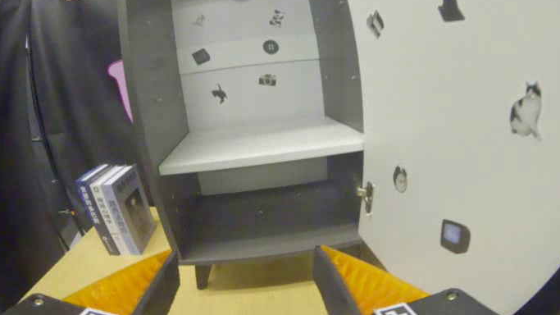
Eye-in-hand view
From the lens, the pale shelf located at (262, 146) is about 46.4 cm away.
Checking the surface at (298, 238) against the dark grey cabinet located at (242, 90), the one with less depth is the surface at (298, 238).
The distance from the camera to the wooden table located at (258, 303) is 46.6 cm.
The camera is separated from the surface at (248, 221) by 57.0 cm.
For the surface at (306, 146) versus the surface at (279, 171), the deeper object is the surface at (279, 171).
Measured from the camera, the closer of the surface at (168, 71) and the surface at (403, 23) is the surface at (403, 23).
